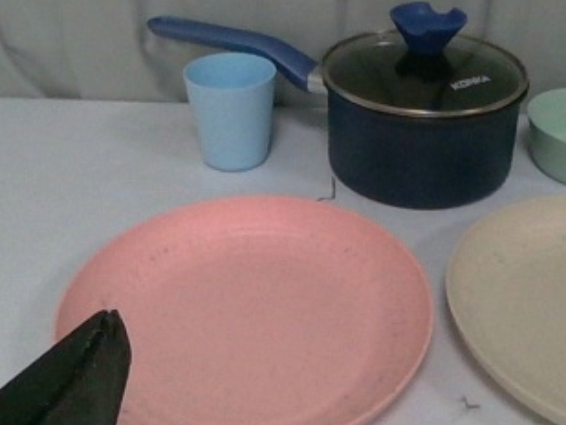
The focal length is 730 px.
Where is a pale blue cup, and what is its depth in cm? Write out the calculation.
Location: (228, 85)
Endpoints: (229, 54), (229, 169)
Size in pixels = 169 - 54 = 115 px
Actual size ~ 10.0 cm
Distance from the camera = focal length * actual size / size in pixels = 730 * 10.0 / 115 = 63.5 cm
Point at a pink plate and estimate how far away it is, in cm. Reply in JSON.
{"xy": [277, 314], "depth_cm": 46.9}
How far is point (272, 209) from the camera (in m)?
0.54
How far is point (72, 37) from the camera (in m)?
0.68
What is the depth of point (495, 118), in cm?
55.2
